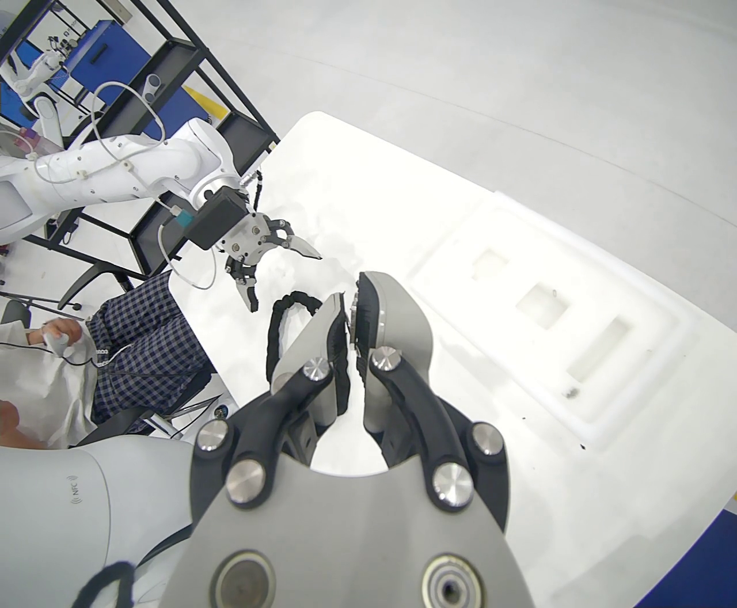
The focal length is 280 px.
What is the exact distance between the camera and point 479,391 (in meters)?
0.394

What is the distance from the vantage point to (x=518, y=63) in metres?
1.265

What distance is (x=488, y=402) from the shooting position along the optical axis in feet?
1.266

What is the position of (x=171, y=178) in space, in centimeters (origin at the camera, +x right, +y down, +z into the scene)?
(-25.8, -15.6, 37.1)

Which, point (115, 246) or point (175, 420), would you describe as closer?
point (175, 420)

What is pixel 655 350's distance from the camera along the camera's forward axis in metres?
0.306

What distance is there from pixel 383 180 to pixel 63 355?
0.960 metres

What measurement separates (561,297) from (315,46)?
2404mm

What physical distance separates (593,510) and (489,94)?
1.593m

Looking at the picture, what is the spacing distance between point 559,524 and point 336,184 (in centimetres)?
66.7

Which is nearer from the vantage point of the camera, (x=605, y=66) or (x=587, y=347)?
(x=587, y=347)

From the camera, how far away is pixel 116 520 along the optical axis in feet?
1.059

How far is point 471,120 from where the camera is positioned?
126.8 cm

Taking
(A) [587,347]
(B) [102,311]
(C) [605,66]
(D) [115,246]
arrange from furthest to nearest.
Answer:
1. (D) [115,246]
2. (C) [605,66]
3. (B) [102,311]
4. (A) [587,347]

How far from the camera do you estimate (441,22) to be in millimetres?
1532

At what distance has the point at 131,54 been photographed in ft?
5.044

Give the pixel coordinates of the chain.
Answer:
(276, 322)

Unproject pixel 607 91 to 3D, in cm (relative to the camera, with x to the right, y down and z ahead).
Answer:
(106.3, -85.7, 106.2)
